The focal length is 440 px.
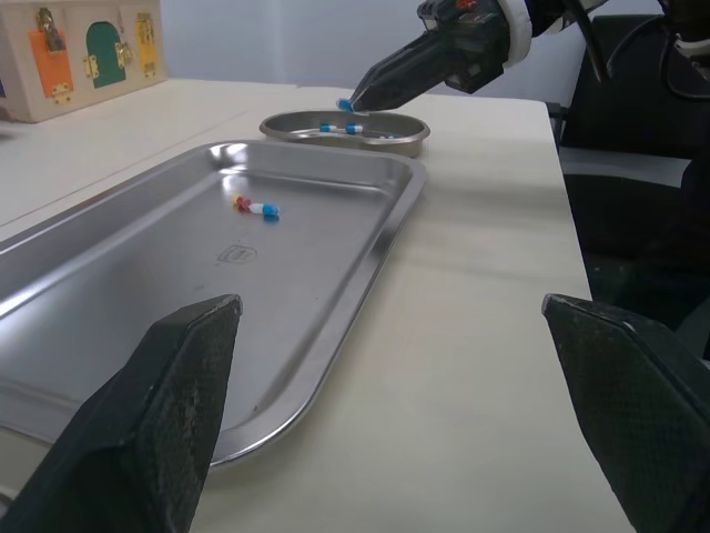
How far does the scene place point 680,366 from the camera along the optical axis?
6.5 cm

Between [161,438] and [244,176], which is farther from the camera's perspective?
[244,176]

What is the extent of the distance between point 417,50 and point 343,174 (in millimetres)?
129

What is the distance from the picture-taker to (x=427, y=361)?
0.202 meters

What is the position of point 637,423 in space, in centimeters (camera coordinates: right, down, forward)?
(4.5, 2.5, 7.0)

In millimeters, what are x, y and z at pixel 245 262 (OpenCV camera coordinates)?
(-68, -2, 273)

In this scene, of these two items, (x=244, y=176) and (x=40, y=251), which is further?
(x=244, y=176)

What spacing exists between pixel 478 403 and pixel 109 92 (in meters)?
0.697

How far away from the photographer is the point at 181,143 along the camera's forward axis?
18.79 inches

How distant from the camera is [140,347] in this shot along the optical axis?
70 millimetres

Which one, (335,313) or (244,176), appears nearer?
(335,313)

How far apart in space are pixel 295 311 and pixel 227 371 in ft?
0.458

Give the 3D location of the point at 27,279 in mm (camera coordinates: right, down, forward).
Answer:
(-185, 8, 246)

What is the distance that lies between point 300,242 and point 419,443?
0.165m

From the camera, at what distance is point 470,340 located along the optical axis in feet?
0.704

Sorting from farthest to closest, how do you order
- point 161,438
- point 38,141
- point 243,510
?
point 38,141 > point 243,510 > point 161,438

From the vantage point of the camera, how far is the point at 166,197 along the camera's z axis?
13.56 inches

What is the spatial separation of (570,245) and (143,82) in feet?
2.315

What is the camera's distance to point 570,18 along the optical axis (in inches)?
11.30

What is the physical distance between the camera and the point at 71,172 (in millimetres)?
406

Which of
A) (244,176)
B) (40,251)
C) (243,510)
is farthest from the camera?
(244,176)

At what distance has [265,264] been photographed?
0.271m

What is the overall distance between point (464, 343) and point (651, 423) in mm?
146
